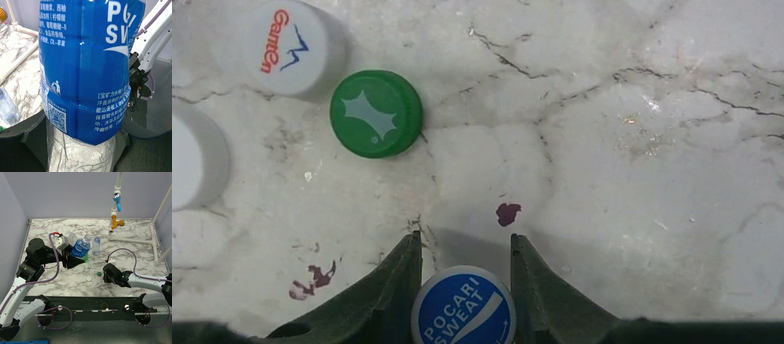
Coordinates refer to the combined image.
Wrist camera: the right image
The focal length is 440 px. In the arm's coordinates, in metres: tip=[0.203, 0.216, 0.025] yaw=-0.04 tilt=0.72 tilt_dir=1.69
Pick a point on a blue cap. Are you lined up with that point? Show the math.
Blue cap: pixel (462, 324)
Going straight down, the gripper lands at: (471, 247)
Offset right in the picture ≈ 0.004 m
Offset up in the picture ≈ -0.009 m
Picture right, in the arm's axes = (cos(yaw), sin(yaw)) = (cos(-0.04), sin(-0.04)) = (0.999, -0.040)
Picture up, in the arm's axes = (-sin(yaw), cos(yaw)) = (0.040, 0.999)
Move = offset right · picture right + offset up · picture up = 0.004 · (0.999, -0.040) + (-0.009) · (0.040, 0.999) = (0.004, -0.009) m
Target = tip + move = (0.203, 0.216) + (0.004, -0.009) = (0.207, 0.207) m
Length of the move = √(0.004² + (-0.009)²) = 0.010 m
Lined up (within 0.02 m)? 0.010 < 0.02, so yes
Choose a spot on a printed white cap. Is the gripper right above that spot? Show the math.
Printed white cap: pixel (288, 48)
Going straight down, the gripper lands at: (471, 247)
Offset right in the picture ≈ -0.059 m
Offset up in the picture ≈ 0.067 m
Picture right, in the arm's axes = (cos(yaw), sin(yaw)) = (cos(-0.04), sin(-0.04)) = (0.999, -0.040)
Picture up, in the arm's axes = (-sin(yaw), cos(yaw)) = (0.040, 0.999)
Move = offset right · picture right + offset up · picture up = -0.059 · (0.999, -0.040) + 0.067 · (0.040, 0.999) = (-0.056, 0.069) m
Target = tip + move = (0.203, 0.216) + (-0.056, 0.069) = (0.147, 0.285) m
Length of the move = √((-0.056)² + 0.069²) = 0.089 m
Lined up (within 0.02 m)? 0.089 ≥ 0.02, so no
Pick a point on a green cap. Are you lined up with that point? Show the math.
Green cap: pixel (376, 114)
Going straight down, the gripper lands at: (471, 247)
Offset right in the picture ≈ -0.030 m
Offset up in the picture ≈ 0.045 m
Picture right, in the arm's axes = (cos(yaw), sin(yaw)) = (cos(-0.04), sin(-0.04)) = (0.999, -0.040)
Picture up, in the arm's axes = (-sin(yaw), cos(yaw)) = (0.040, 0.999)
Move = offset right · picture right + offset up · picture up = -0.030 · (0.999, -0.040) + 0.045 · (0.040, 0.999) = (-0.028, 0.046) m
Target = tip + move = (0.203, 0.216) + (-0.028, 0.046) = (0.175, 0.262) m
Length of the move = √((-0.028)² + 0.046²) = 0.054 m
Lined up (within 0.02 m)? 0.054 ≥ 0.02, so no
